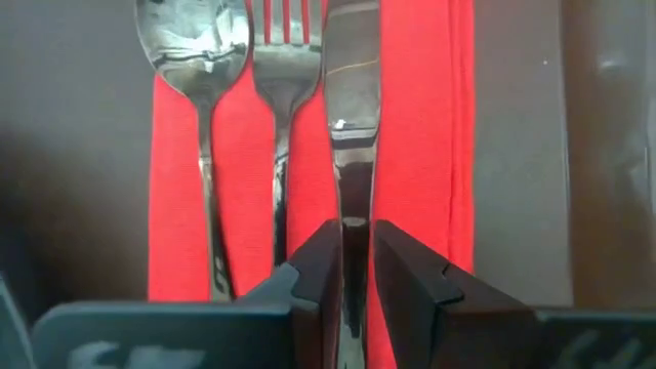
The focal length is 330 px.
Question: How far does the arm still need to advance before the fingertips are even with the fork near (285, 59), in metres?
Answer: 0.028 m

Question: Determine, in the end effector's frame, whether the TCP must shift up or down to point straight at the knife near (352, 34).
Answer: up

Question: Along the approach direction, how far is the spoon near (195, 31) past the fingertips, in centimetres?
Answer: 3.0 cm

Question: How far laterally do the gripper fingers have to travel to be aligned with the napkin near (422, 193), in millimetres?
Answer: right 20 mm

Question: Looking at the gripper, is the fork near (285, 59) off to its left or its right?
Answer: left

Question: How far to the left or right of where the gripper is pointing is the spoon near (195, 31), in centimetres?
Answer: left 5.7 cm

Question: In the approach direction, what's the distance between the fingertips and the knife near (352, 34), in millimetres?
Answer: 30 mm

